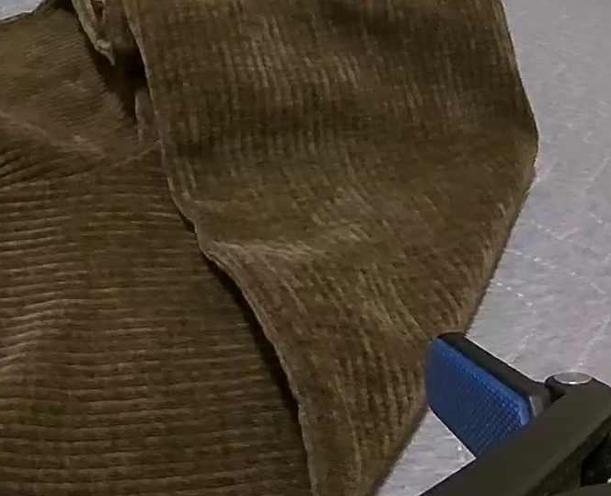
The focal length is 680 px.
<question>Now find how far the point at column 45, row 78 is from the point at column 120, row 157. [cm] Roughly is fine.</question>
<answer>14 centimetres</answer>
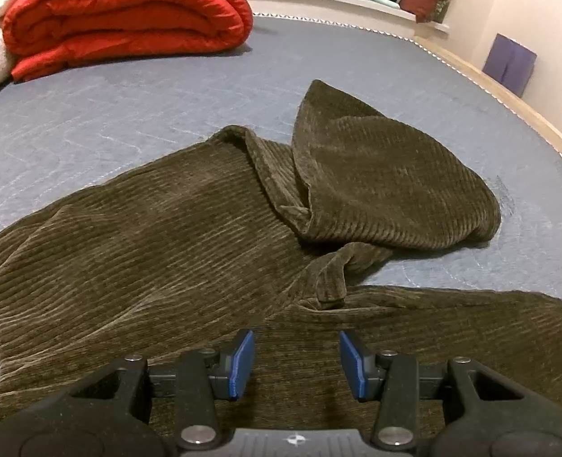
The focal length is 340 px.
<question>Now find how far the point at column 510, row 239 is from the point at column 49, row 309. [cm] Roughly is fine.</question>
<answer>52 centimetres</answer>
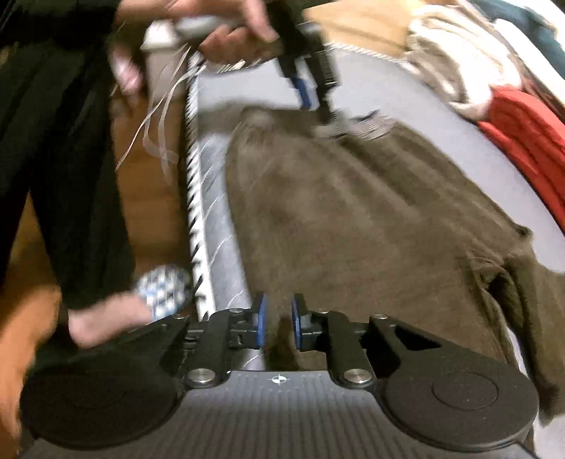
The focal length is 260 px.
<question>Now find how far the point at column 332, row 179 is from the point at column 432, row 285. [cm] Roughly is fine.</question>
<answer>17 centimetres</answer>
